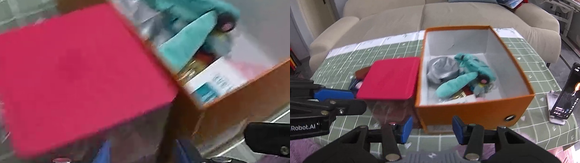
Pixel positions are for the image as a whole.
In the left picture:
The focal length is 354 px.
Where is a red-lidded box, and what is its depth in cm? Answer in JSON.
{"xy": [76, 72], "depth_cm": 24.9}
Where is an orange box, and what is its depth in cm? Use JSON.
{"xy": [259, 98], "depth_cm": 29.8}
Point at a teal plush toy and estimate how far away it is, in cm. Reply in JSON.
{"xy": [184, 11], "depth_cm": 40.4}
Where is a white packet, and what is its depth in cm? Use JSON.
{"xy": [212, 84], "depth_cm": 36.1}
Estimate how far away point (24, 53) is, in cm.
25.6
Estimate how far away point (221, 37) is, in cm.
40.6
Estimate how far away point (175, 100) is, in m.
0.26
